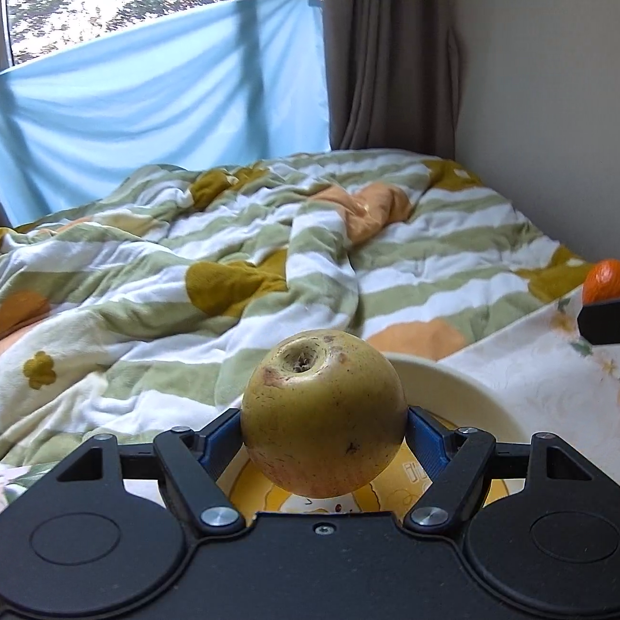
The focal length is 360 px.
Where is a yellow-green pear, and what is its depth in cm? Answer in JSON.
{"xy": [323, 413], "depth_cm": 11.3}
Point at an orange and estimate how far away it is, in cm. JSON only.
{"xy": [613, 287], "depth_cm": 10.0}
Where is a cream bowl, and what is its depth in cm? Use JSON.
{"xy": [463, 389], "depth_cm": 18.8}
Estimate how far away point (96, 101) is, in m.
0.80
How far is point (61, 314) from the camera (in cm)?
48.2
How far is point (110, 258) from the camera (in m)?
0.60
